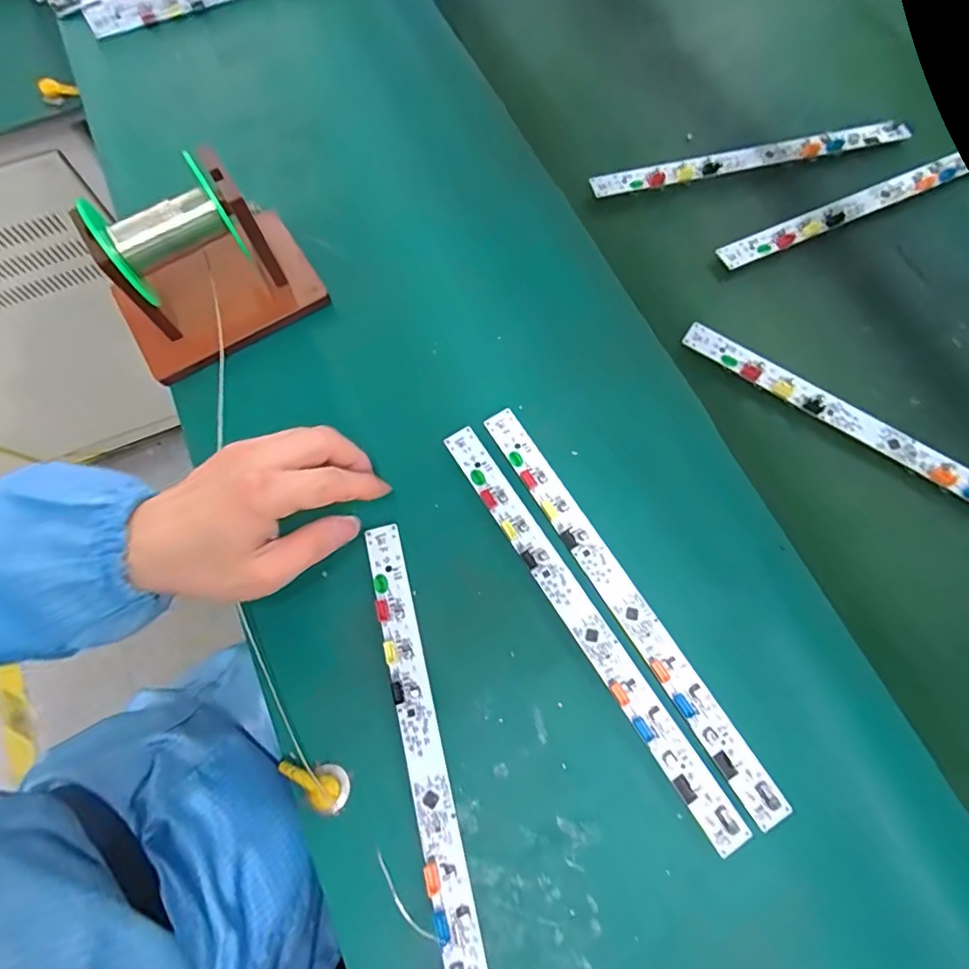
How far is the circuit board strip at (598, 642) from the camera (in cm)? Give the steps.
Endpoints: (458, 432), (737, 848)
Real size: about 31.2 cm
Size in the image = sqrt((737 - 458)^2 + (848 - 432)^2) = 501 px
Focal length: about 530 px
Distance from the camera = focal length * real size / size in the image = 530 * 31.2 / 501 = 33.0 cm
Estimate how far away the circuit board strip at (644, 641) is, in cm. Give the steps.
Endpoints: (493, 416), (780, 824)
Real size: about 31.3 cm
Size in the image = sqrt((780 - 493)^2 + (824 - 416)^2) = 499 px
Distance from the camera = focal length * real size / size in the image = 530 * 31.3 / 499 = 33.2 cm
